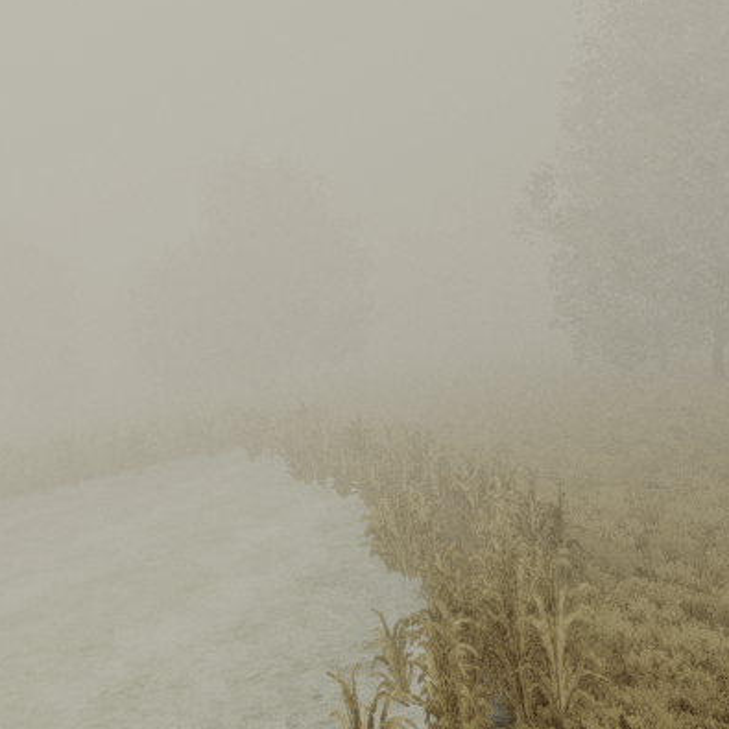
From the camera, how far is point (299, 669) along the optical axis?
9.41 m

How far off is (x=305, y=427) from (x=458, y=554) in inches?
449

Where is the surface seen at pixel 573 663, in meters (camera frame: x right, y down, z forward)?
(2.56, 3.73, 7.62)

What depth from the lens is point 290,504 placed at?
59.3 feet

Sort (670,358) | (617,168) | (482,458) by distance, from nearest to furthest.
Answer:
(482,458) → (617,168) → (670,358)

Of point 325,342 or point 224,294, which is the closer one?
point 224,294

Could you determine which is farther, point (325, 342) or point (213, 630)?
point (325, 342)

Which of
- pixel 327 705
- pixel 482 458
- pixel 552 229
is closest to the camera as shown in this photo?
pixel 327 705

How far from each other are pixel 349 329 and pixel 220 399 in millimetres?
11067

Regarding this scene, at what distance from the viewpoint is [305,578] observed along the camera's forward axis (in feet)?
41.9

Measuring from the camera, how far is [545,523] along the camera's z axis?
1020 cm

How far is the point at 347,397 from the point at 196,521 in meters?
18.3

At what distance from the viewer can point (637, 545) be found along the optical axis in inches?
474

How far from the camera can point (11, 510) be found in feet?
66.1

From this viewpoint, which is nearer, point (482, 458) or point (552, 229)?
point (482, 458)

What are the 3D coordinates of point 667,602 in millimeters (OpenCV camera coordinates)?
(4404, 3503, 9096)

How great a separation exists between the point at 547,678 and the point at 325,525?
9.22 meters

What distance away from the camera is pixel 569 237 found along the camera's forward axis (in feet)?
87.6

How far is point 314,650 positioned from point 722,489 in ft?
31.0

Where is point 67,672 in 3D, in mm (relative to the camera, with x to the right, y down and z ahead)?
(-5323, 5500, 10179)
